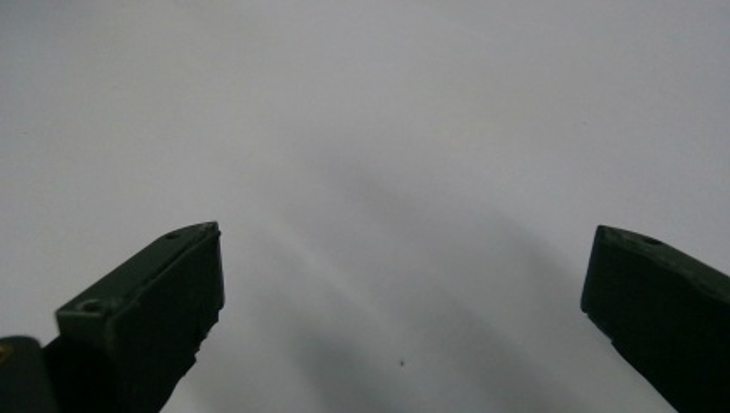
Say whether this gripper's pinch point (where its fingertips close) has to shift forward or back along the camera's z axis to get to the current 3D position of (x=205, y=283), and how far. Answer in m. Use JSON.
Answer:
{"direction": "back", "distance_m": 0.032}

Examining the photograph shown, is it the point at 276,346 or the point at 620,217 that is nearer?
the point at 276,346

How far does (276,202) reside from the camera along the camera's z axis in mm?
149

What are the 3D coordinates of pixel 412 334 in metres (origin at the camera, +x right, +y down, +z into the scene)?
(0.015, 0.042, 0.121)

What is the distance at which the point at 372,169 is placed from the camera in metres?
0.156

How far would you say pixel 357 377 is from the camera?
4.52 inches

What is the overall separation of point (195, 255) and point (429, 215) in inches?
3.55

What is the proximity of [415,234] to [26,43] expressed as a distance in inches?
9.39

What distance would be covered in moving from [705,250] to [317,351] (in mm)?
141

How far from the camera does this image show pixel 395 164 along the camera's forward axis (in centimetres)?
15.7

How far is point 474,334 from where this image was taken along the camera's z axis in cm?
12.1

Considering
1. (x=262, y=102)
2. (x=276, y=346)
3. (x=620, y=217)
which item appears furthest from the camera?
(x=262, y=102)

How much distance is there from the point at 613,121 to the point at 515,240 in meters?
0.081

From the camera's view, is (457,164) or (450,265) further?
(457,164)

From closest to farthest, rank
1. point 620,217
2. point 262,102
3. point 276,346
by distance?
point 276,346, point 620,217, point 262,102

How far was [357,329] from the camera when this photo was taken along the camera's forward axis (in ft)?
0.402

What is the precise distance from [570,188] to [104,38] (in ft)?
0.825

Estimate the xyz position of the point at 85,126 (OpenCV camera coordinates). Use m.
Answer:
(-0.130, -0.037, 0.173)

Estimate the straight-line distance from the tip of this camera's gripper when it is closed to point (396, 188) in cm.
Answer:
4.1

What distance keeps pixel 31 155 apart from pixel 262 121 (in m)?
0.102

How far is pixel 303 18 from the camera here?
8.43 inches

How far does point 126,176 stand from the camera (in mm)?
157

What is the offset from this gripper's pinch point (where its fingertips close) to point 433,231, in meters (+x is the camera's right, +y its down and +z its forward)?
(0.017, 0.003, 0.028)

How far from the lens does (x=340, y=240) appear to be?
5.50 inches

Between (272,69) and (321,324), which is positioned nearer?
(321,324)

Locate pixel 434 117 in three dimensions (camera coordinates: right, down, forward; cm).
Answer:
(3.2, -4.0, 17.1)

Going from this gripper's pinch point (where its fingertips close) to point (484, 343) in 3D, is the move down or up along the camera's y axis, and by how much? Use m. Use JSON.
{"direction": "down", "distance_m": 0.037}
